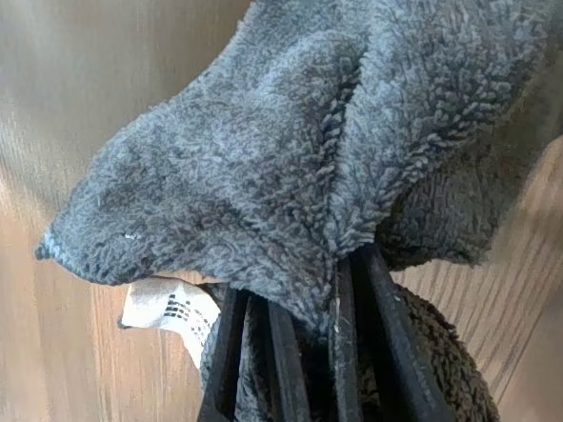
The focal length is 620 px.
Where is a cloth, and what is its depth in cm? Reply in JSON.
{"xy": [347, 124], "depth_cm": 11.4}
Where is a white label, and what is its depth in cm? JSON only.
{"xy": [161, 314], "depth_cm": 13.2}
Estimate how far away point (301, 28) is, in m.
0.123
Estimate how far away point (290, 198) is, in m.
0.111
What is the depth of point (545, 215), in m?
0.240
